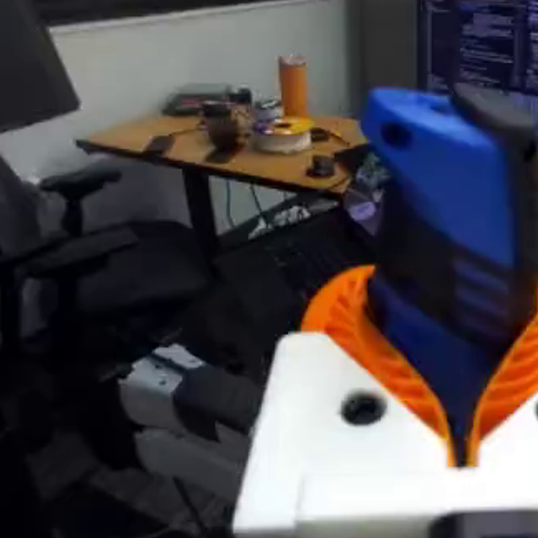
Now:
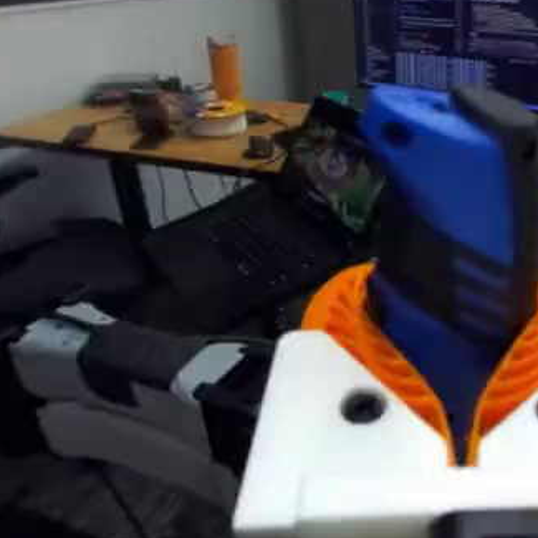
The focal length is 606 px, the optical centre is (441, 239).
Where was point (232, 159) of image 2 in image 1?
[296, 177]
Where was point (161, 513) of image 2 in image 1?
[212, 504]
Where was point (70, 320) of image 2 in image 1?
[167, 362]
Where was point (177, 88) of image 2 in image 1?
[248, 102]
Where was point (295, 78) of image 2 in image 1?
[357, 88]
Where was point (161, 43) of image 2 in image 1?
[235, 55]
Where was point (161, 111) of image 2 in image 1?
[232, 124]
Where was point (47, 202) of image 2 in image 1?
[124, 202]
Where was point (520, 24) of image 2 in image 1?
out of view
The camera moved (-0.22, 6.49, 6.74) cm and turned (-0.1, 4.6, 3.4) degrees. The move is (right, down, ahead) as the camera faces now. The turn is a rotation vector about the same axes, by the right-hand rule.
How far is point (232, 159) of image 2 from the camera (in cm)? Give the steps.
Match in image 1: (296, 177)
Lens distortion: small
With the camera's turn undone = (296, 177) rotated by (0.1, -4.6, -3.4) degrees = (240, 185)
Disparity in y = 185 - 159 = 26 px
Pixels from centre = 185 - 239 = -54 px
Depth = (focal length * move down - pixels from centre * move ahead) / disparity = (606 * 6.49 - (-54) * 6.74) / 26 = (3932.94 - (-363.96)) / 26 = 4296.9 / 26 = 165.3 cm
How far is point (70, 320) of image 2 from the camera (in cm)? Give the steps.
Match in image 1: (167, 362)
Lens distortion: small
With the camera's turn undone = (167, 362) rotated by (0.1, -4.6, -3.4) degrees = (114, 384)
Disparity in y = 384 - 320 = 64 px
Pixels from centre = 384 - 239 = 145 px
Depth = (focal length * move down - pixels from centre * move ahead) / disparity = (606 * 6.49 - 145 * 6.74) / 64 = (3932.94 - 977.3) / 64 = 2955.64 / 64 = 46.2 cm
